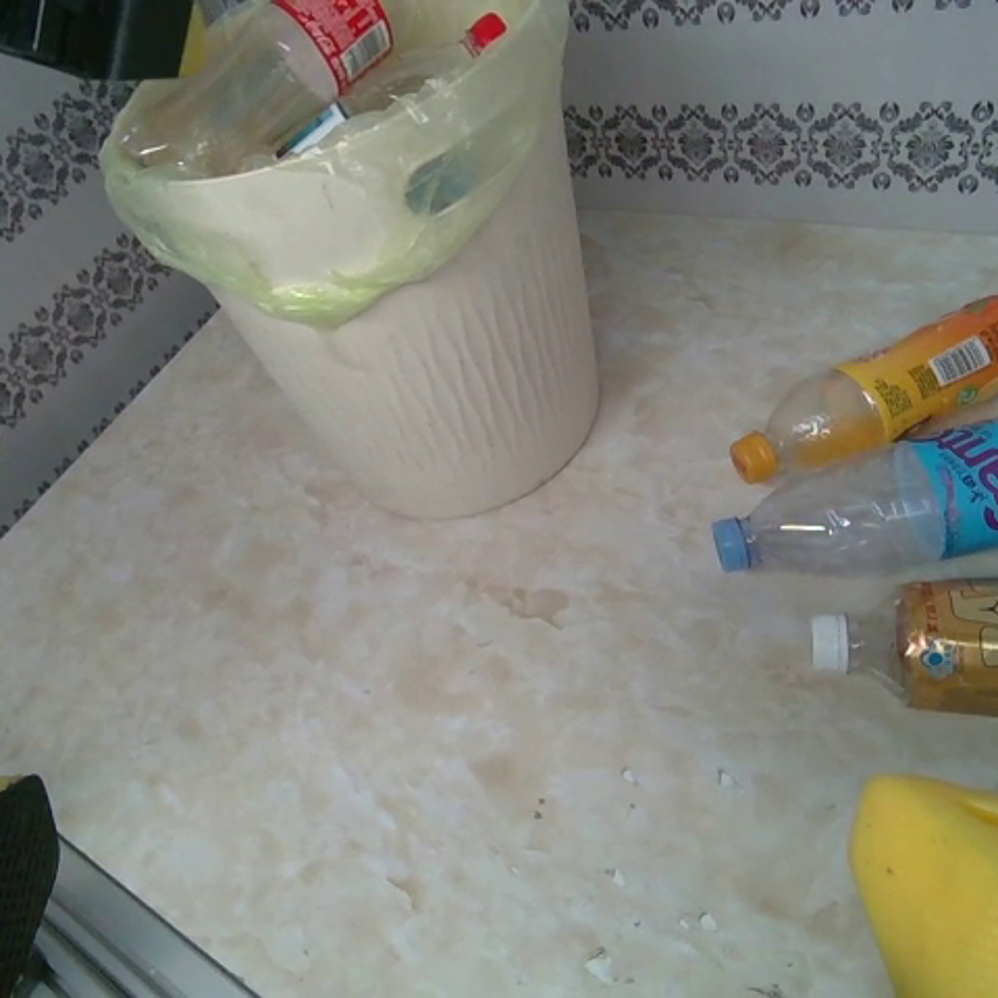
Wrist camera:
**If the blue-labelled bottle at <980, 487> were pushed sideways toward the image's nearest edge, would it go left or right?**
right

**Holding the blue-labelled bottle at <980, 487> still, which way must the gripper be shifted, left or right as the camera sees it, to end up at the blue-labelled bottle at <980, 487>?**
right

